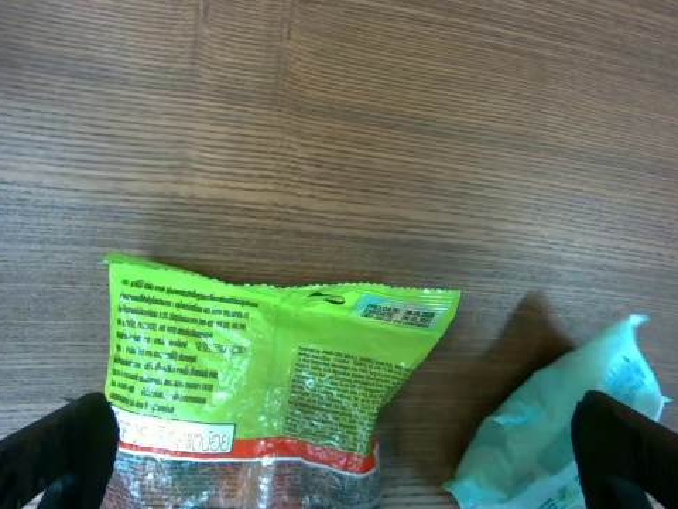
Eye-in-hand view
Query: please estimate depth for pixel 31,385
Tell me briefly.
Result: Depth: 0.189 m.
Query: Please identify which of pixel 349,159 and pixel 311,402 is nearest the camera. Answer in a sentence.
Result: Pixel 311,402 is nearer the lens.
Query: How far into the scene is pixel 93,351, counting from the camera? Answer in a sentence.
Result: Its depth is about 0.194 m.
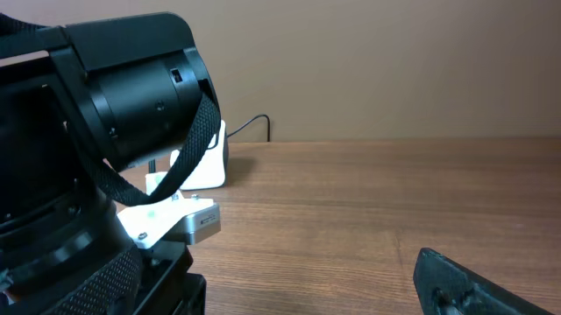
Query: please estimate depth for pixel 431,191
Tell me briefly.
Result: Depth: 0.421 m.
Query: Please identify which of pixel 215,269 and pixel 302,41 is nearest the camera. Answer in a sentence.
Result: Pixel 215,269 is nearer the lens.
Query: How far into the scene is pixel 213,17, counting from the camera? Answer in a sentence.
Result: Its depth is about 0.537 m.
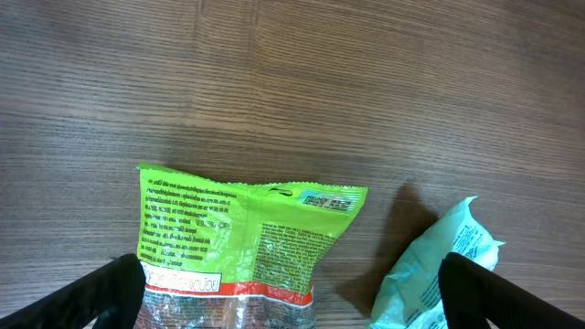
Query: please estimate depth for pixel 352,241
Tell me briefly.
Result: Depth: 0.234 m.
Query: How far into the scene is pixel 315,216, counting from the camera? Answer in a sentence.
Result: Its depth is about 0.196 m.
